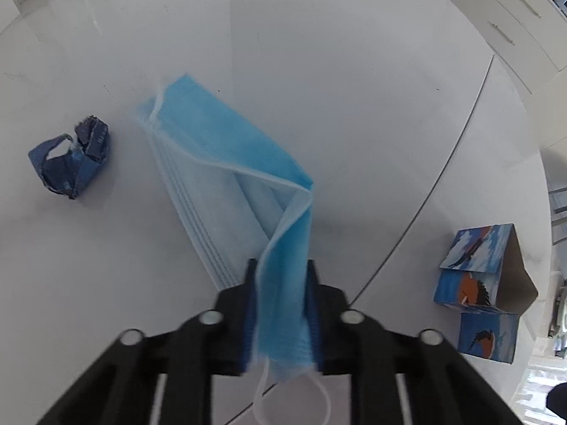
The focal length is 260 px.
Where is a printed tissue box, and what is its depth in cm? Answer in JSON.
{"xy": [484, 280], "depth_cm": 9.6}
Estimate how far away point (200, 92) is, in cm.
14.8
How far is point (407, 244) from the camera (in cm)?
14.3
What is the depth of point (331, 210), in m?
0.14
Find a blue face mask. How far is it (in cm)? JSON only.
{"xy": [238, 191], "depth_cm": 13.5}
